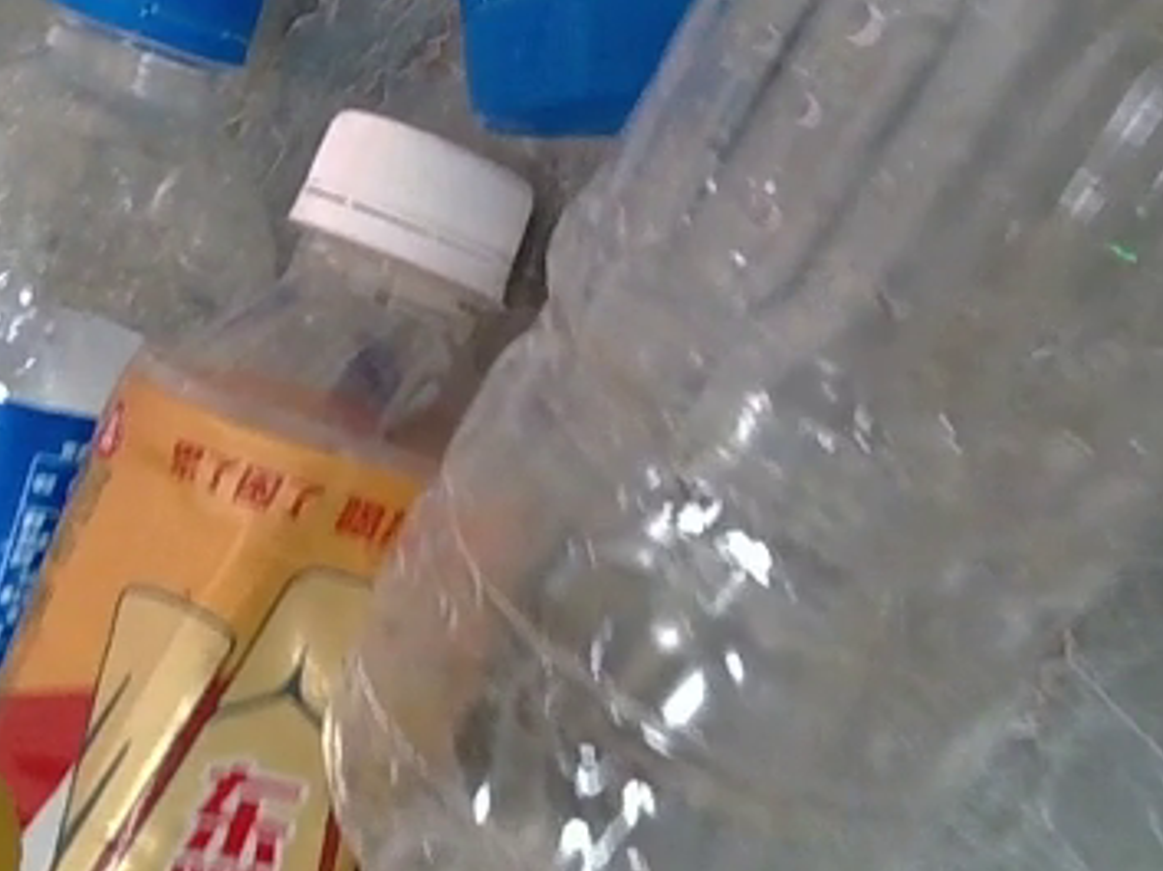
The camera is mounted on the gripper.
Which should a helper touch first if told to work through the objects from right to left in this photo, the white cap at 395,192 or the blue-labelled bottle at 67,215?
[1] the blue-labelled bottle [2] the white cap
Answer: [2]
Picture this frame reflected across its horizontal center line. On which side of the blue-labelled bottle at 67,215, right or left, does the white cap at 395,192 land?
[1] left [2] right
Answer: [2]
